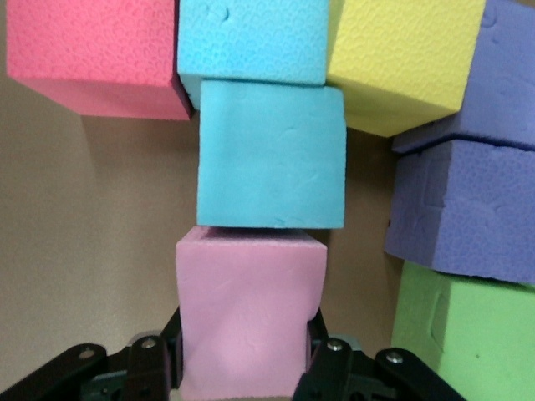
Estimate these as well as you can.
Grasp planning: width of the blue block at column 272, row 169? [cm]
5.8 cm.
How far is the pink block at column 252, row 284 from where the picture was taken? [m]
0.126 m.
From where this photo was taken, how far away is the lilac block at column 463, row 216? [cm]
14.0 cm.
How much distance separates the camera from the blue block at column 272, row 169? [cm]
13.0 cm.
